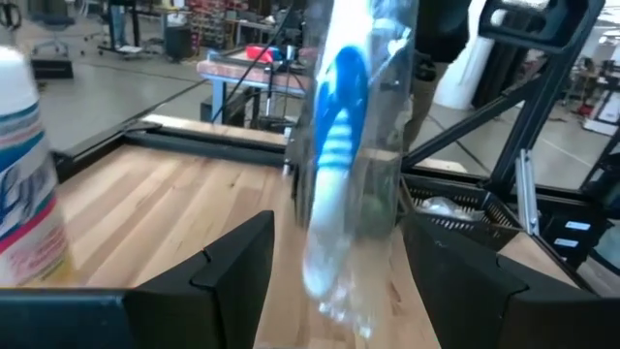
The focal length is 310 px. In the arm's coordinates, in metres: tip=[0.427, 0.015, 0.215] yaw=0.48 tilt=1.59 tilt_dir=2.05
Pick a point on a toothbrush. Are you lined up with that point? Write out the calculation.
Toothbrush: at (341, 97)
Where the gripper would land if it went straight down: (341, 231)
Offset right in the image: about -0.009 m
Offset up in the image: about -0.008 m (as if seen from straight overhead; perspective puts the point's pixel above the landing spot)
Image right, in the arm's axes = (cos(yaw), sin(yaw)) = (cos(0.48), sin(0.48)) = (0.887, 0.462)
Image up, in the arm's axes = (-sin(yaw), cos(yaw)) = (-0.462, 0.887)
Move = offset right * image right + offset up * image up = -0.009 * (0.887, 0.462) + (-0.008) * (-0.462, 0.887) = (-0.004, -0.011) m
Goal = tip + move = (0.427, 0.015) + (-0.004, -0.011) = (0.423, 0.004) m
Distance to move = sqrt((-0.004)^2 + (-0.011)^2) = 0.012 m
Lined up (within 0.02 m)? 0.012 < 0.02, so yes
